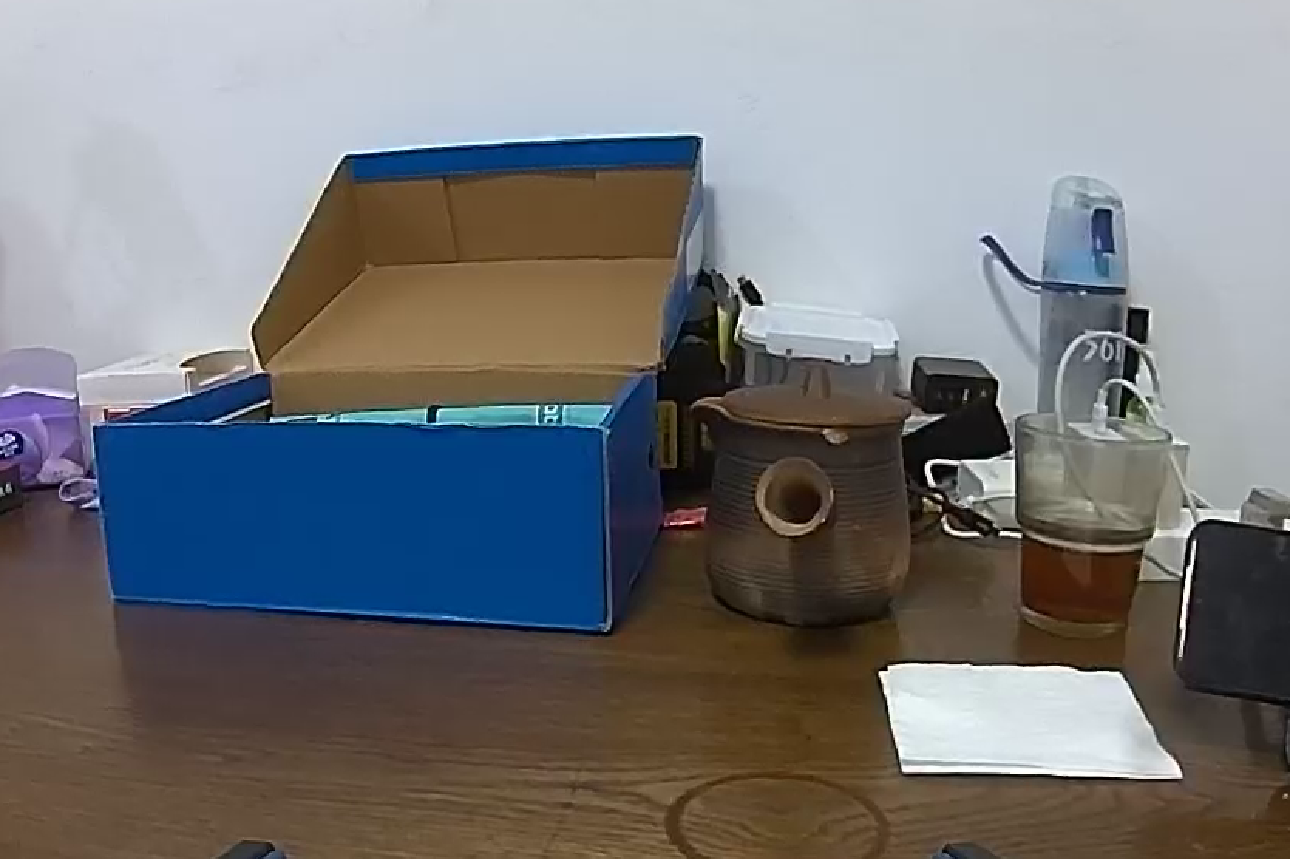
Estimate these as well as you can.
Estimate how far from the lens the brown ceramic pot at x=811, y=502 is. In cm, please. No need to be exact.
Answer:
50 cm.
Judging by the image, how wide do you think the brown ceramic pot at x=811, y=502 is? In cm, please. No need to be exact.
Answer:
10 cm.
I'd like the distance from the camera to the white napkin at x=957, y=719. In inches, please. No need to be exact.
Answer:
18 in.
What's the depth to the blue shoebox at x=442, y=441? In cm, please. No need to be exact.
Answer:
54 cm.
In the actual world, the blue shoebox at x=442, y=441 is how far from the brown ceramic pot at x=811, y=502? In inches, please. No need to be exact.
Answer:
7 in.
